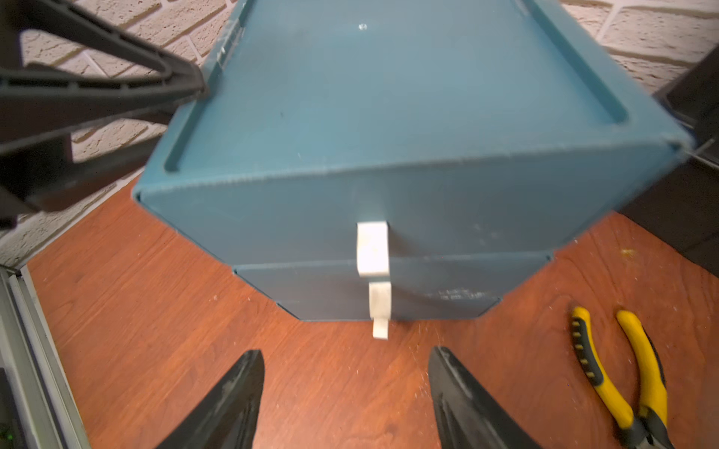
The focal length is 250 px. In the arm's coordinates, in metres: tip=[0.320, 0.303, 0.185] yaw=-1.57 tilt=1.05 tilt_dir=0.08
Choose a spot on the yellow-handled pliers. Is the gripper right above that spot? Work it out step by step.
Yellow-handled pliers: at (597, 375)
Spot straight below the gripper: (376, 386)
Offset right in the picture ~ 0.188 m
Offset up in the picture ~ 0.007 m
Picture right, in the arm's axes = (cos(yaw), sin(yaw)) = (cos(-1.57), sin(-1.57)) = (0.001, -1.000)
Picture up, in the arm's axes = (-sin(yaw), cos(yaw)) = (1.000, 0.001)
Move = offset right * picture right + offset up * picture up = 0.188 * (0.001, -1.000) + 0.007 * (1.000, 0.001) = (0.007, -0.188) m
Target = tip + move = (0.320, 0.303) + (0.007, -0.188) = (0.327, 0.115) m
Distance to move = sqrt(0.007**2 + (-0.188)**2) = 0.188 m
Lined up (within 0.02 m)? 0.188 >= 0.02, so no
